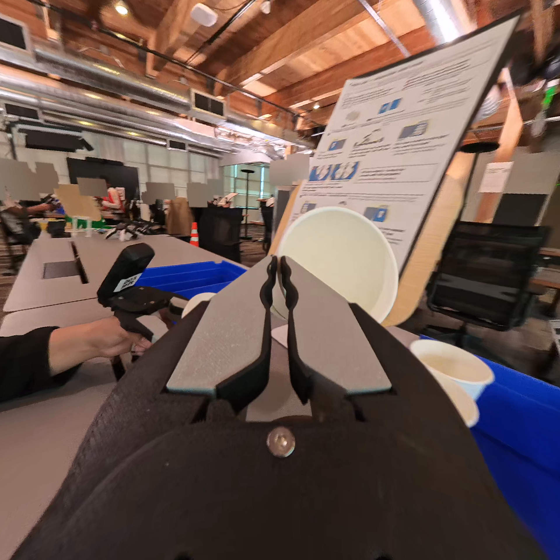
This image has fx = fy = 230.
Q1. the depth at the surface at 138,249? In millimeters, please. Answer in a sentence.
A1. The surface at 138,249 has a depth from the camera of 340 millimeters.

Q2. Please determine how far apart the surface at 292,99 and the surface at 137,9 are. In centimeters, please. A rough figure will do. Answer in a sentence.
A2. The direct distance between the surface at 292,99 and the surface at 137,9 works out to 278 centimeters.

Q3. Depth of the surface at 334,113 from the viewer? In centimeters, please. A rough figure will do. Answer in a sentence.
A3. In this image, the depth of the surface at 334,113 is roughly 53 centimeters.

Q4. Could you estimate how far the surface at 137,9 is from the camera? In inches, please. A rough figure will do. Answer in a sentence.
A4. Relative to the camera, the surface at 137,9 sits at a depth of 125 inches.

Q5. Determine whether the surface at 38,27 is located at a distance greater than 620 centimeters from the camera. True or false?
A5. False

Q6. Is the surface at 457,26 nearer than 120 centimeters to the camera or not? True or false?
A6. False

